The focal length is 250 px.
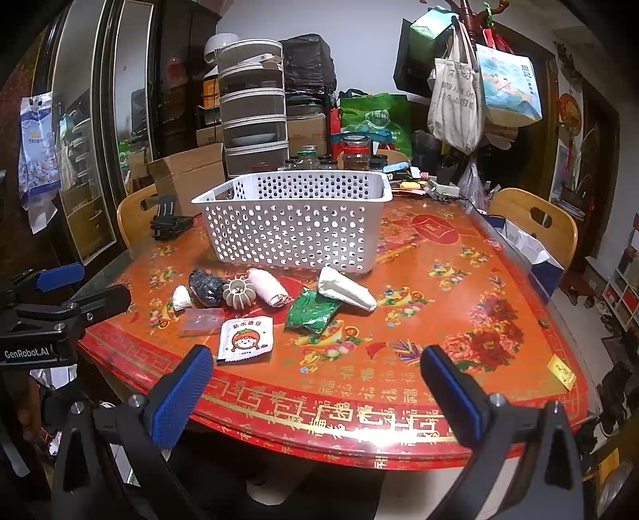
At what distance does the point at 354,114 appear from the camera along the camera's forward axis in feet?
3.958

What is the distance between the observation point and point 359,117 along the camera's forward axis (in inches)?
46.82

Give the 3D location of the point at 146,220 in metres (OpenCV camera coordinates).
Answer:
(-0.643, -0.204, 0.746)

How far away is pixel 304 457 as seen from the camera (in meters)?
0.185

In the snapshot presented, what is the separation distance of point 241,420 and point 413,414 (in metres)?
0.173

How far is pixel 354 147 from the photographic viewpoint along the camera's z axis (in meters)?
0.785

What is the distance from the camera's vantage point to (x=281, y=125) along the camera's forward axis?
0.814 m

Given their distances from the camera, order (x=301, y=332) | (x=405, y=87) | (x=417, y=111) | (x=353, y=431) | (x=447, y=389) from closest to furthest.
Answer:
(x=447, y=389) < (x=353, y=431) < (x=301, y=332) < (x=405, y=87) < (x=417, y=111)

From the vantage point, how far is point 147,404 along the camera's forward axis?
0.202 ft

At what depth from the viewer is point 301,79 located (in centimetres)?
104.1

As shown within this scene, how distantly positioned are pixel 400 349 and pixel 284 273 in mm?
231

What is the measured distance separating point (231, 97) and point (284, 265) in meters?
0.732

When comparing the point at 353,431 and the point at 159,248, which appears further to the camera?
the point at 159,248

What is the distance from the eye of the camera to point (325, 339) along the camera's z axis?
11.70 inches

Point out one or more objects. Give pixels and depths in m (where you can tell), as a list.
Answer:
- red floral table [459, 287]: 0.361 m
- small white roll [181, 298]: 0.336 m
- green packet [313, 311]: 0.315 m
- cartoon sachet [246, 334]: 0.289 m
- white perforated basket [295, 235]: 0.362 m
- white-and-blue bag [531, 248]

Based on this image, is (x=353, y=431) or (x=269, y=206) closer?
(x=353, y=431)

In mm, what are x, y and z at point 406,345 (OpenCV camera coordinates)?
(110, 86, 280)

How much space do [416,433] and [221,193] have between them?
503 millimetres
